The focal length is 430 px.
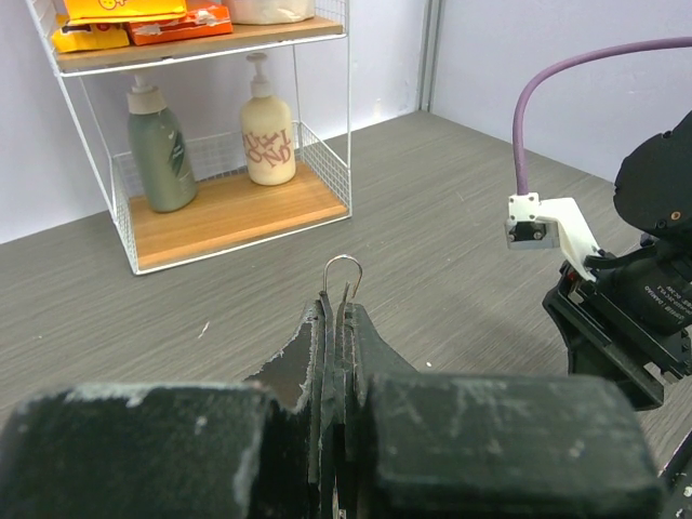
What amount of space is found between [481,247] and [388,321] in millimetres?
187

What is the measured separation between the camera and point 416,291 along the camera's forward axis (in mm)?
497

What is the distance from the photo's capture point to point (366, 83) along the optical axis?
86.8cm

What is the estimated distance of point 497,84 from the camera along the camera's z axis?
825 mm

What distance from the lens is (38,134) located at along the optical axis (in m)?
0.56

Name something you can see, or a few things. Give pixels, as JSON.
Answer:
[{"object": "keyring", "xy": [344, 273]}]

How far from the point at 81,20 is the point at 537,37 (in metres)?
0.69

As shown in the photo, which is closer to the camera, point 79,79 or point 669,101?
point 79,79

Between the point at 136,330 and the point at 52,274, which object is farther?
the point at 52,274

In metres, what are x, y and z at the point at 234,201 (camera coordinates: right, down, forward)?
(-0.169, -0.090, 0.634)

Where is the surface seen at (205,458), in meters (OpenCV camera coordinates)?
(-0.011, 0.015, 0.033)

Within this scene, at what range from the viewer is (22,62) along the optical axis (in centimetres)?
51.8

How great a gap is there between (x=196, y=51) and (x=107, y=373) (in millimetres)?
331

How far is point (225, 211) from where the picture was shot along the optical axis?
0.61 m

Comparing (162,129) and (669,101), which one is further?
(669,101)

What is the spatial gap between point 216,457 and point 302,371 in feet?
0.17

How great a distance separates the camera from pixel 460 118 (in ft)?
3.05

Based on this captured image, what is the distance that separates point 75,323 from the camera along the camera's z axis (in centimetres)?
46.3
